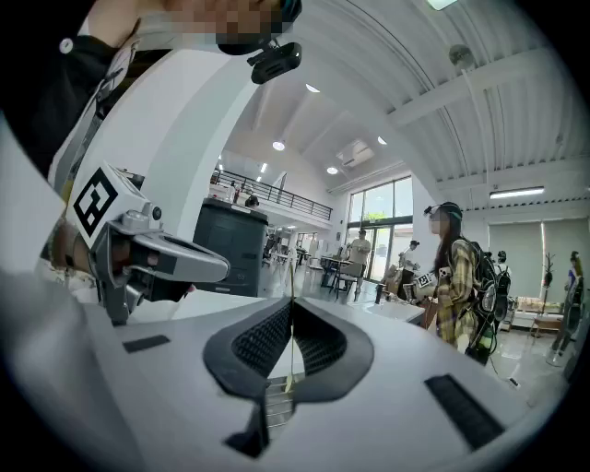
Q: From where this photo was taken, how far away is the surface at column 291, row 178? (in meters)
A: 6.327
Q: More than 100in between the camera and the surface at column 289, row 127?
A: Yes
